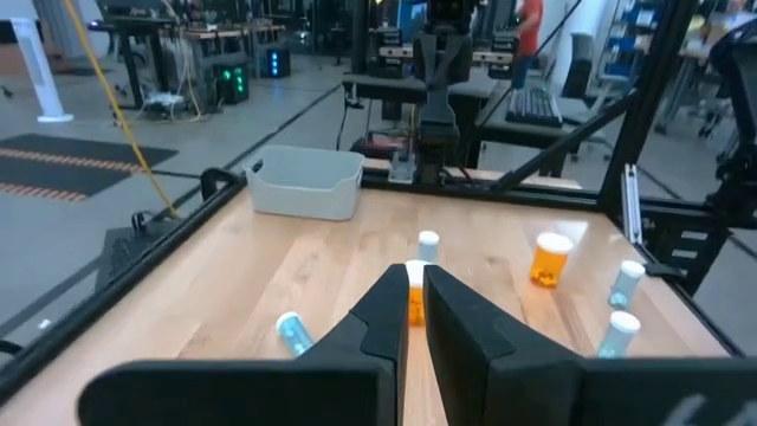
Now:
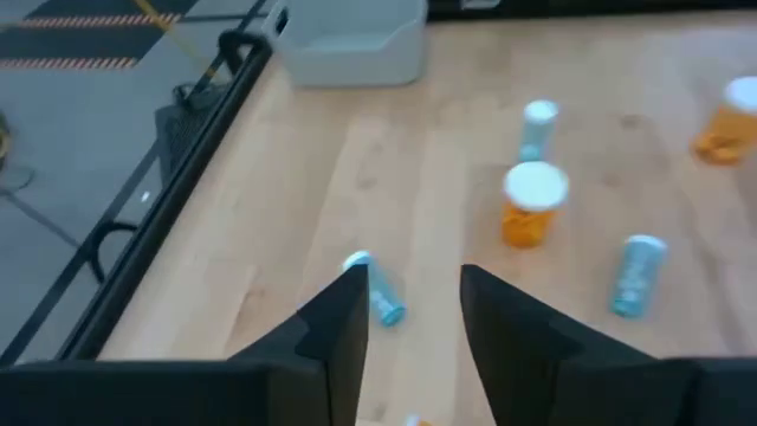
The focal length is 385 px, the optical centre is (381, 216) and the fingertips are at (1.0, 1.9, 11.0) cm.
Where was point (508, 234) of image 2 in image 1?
[409, 315]
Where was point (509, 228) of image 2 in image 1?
[409, 311]
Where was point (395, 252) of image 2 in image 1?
[319, 322]
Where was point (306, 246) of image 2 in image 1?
[248, 312]
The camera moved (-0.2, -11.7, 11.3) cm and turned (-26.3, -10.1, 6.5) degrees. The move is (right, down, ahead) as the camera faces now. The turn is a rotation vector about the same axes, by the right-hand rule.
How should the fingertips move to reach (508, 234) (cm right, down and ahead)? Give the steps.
In image 1: (409, 315)
Lens distortion: small
Without the rotation = (409, 315) rotated by (26.3, 10.1, -6.5) degrees = (480, 127)
Parallax in y = 127 - 234 = -107 px
Pixels from centre = 127 - 216 = -89 px
Depth = (focal length * move down - pixels from centre * move ahead) / parallax = (385 * (-11.7) - (-89) * 11.3) / (-107) = (-4504.5 - (-1005.7)) / (-107) = -3498.8 / (-107) = 32.7 cm
Right of the camera = (x - centre x) * depth / focal length = (508 - 381) * 32.7 / 385 = 10.8 cm
Down from the camera = (y - centre y) * depth / focal length = (234 - 216) * 32.7 / 385 = 1.5 cm
From the fingertips = (right, down, depth) - fingertips = (10.8, 1.5, 32.7) - (1.0, 1.9, 11.0) = (9.8, -0.4, 21.7) cm
If I closed now, would that point be between the fingertips? no
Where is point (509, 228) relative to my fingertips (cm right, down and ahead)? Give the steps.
In image 1: (409, 311)
Lens distortion: small
Without the rotation = (409, 311) rotated by (26.3, 10.1, -6.5) degrees = (480, 123)
Parallax in y = 123 - 228 = -105 px
Pixels from centre = 123 - 216 = -93 px
Depth = (focal length * move down - pixels from centre * move ahead) / parallax = (385 * (-11.7) - (-93) * 11.3) / (-105) = (-4504.5 - (-1050.9)) / (-105) = -3453.6 / (-105) = 32.9 cm
Right of the camera = (x - centre x) * depth / focal length = (509 - 381) * 32.9 / 385 = 10.9 cm
Down from the camera = (y - centre y) * depth / focal length = (228 - 216) * 32.9 / 385 = 1.0 cm
From the fingertips = (right, down, depth) - fingertips = (10.9, 1.0, 32.9) - (1.0, 1.9, 11.0) = (9.9, -0.9, 21.9) cm
If I closed now, would that point be between the fingertips? no
